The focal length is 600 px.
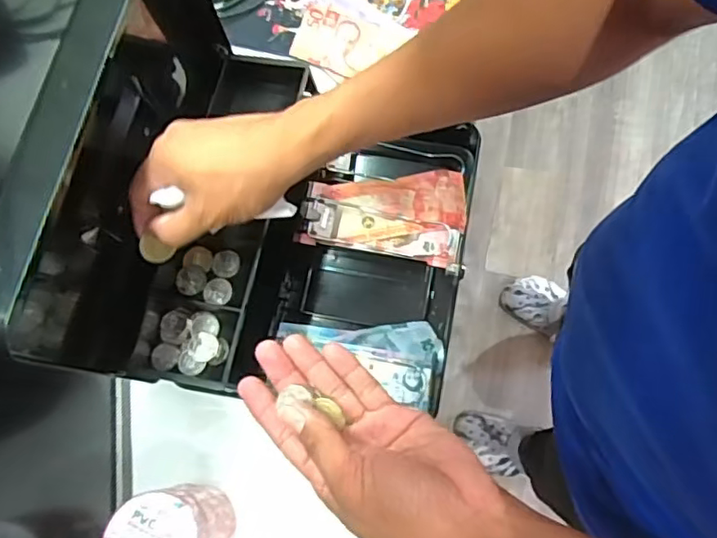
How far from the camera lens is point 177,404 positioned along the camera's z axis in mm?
597

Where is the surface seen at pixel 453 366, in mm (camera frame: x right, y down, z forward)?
(240, 240, 1470)

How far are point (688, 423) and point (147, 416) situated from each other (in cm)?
48.8

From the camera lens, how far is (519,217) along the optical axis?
56.98 inches

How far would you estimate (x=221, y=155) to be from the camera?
1.327 feet

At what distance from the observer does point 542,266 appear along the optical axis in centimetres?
144.1

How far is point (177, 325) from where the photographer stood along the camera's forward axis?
52.6cm

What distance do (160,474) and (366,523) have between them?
1.023 ft

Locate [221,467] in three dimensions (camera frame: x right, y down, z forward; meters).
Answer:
(-0.126, 0.187, 0.597)

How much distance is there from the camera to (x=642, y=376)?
0.281 metres

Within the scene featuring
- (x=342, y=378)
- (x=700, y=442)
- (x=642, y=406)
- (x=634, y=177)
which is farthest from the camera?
(x=634, y=177)

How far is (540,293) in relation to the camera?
1335mm

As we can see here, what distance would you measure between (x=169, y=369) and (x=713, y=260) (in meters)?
0.420

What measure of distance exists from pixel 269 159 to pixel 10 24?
0.530 meters

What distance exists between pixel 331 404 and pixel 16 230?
0.206 metres

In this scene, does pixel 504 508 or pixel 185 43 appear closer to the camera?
pixel 504 508

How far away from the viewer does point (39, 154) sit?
36.2cm

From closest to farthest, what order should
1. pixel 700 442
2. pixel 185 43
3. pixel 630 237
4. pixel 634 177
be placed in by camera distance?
1. pixel 700 442
2. pixel 630 237
3. pixel 185 43
4. pixel 634 177

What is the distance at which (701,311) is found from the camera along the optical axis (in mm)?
225

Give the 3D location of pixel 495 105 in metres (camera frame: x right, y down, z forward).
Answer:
(0.094, -0.111, 0.391)

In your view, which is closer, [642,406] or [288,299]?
[642,406]

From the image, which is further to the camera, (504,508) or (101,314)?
(101,314)

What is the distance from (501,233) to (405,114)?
1.096 m
